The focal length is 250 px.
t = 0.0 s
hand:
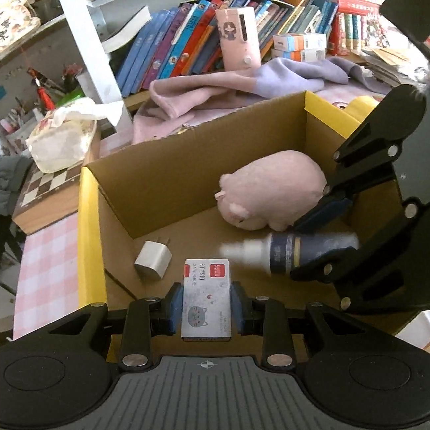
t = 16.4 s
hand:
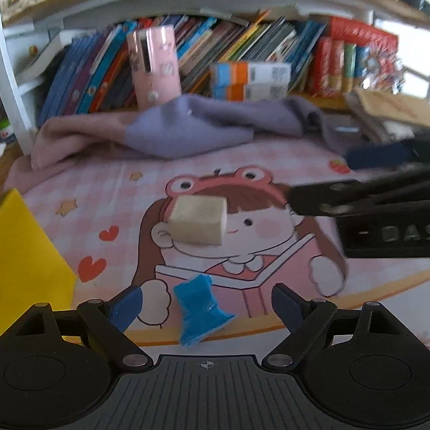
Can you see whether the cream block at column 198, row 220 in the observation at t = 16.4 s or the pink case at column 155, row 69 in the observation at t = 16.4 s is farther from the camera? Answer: It's the pink case.
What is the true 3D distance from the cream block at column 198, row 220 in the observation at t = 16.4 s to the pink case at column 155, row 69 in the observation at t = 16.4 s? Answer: The distance is about 0.287 meters.
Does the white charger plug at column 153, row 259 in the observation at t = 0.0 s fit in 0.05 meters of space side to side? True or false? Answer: true
